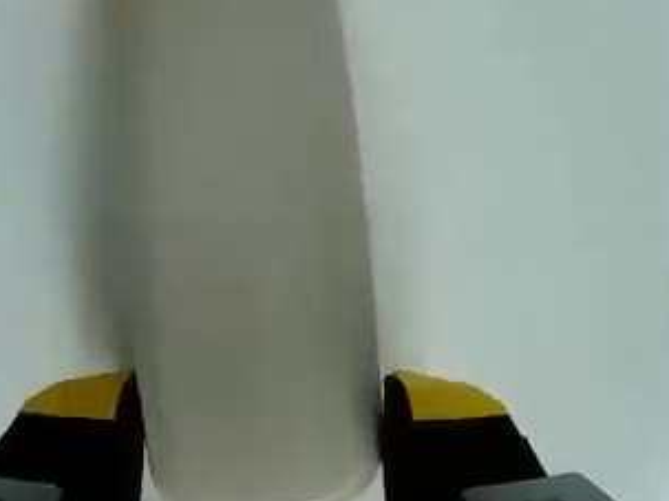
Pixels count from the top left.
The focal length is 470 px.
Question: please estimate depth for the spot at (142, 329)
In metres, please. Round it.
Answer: 0.09 m.

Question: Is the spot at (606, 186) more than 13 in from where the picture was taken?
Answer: No.

